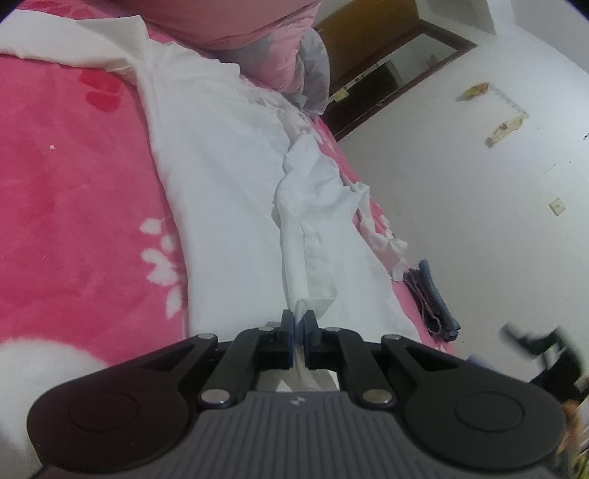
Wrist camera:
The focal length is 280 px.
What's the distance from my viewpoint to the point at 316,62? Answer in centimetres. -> 76.3 cm.
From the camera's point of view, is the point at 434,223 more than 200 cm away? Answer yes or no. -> No.
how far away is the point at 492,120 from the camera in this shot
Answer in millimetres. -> It's roughly 1344 mm from the lens.
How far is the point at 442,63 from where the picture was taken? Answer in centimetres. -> Roughly 164.7 cm.
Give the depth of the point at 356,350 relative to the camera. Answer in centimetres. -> Maybe 8.7 cm.
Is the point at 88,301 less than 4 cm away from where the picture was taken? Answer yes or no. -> No.
